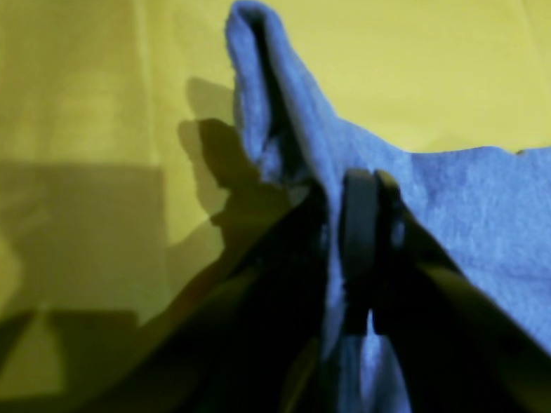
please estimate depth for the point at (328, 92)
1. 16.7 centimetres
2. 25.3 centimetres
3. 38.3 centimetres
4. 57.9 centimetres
1.

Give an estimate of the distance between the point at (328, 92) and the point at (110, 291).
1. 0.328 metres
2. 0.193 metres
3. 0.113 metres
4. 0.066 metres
3.

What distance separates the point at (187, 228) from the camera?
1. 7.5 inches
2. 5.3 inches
2.

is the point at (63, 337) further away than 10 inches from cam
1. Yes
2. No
2.

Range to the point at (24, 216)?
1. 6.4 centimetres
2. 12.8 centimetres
2.

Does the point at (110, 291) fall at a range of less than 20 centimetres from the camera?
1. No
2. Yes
2.

